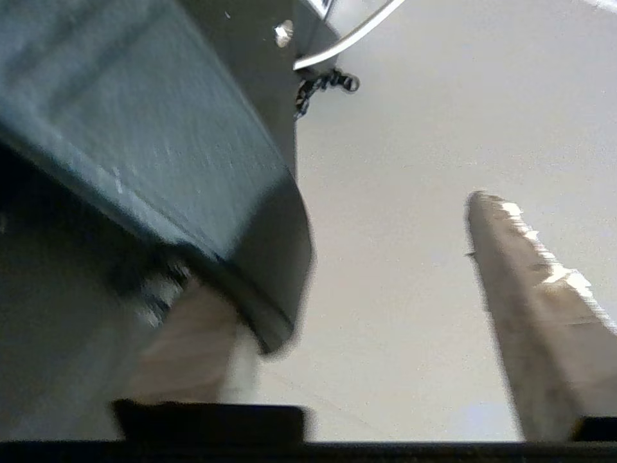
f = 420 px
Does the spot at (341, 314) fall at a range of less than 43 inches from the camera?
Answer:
Yes
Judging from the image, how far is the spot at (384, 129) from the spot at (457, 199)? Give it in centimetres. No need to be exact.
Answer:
Around 12 centimetres
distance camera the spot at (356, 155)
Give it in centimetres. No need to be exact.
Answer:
Around 48 centimetres
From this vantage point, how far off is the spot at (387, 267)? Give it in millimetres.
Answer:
Around 489 millimetres
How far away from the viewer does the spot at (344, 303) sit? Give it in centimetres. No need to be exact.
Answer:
Around 51 centimetres
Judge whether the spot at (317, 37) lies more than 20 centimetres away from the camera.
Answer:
Yes
